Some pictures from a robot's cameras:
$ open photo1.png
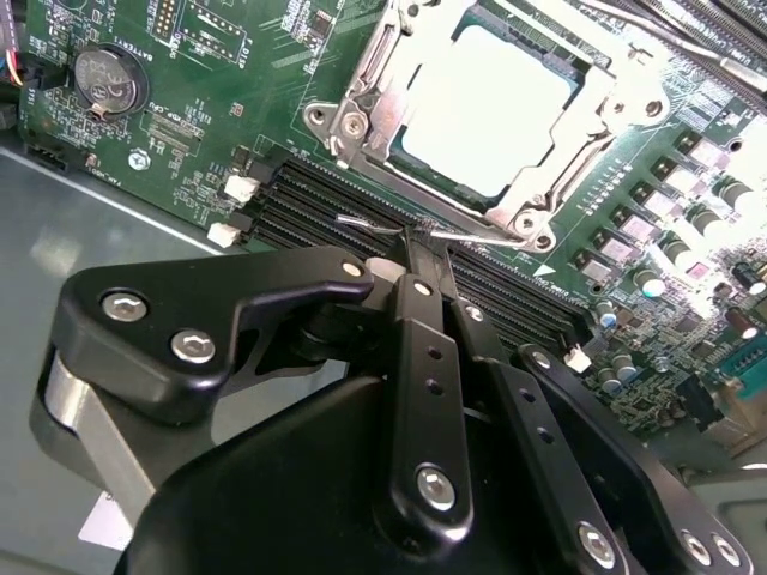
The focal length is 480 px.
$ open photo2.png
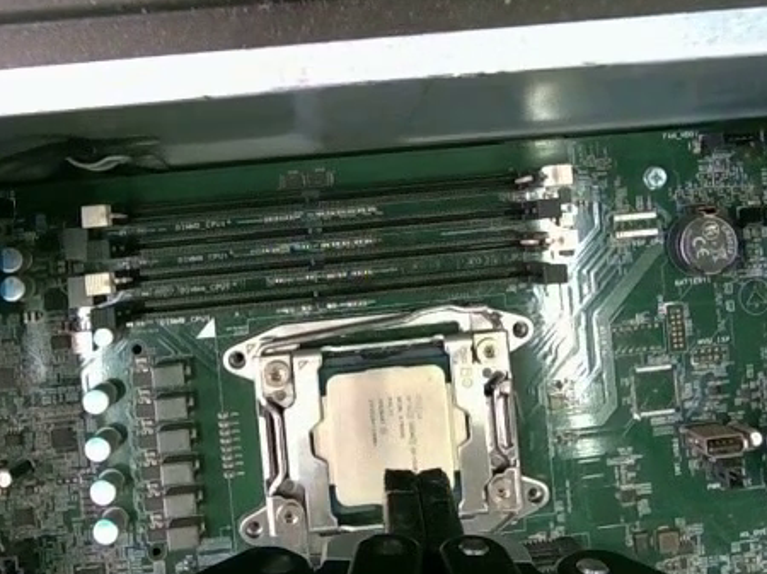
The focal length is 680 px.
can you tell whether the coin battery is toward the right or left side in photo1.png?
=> left
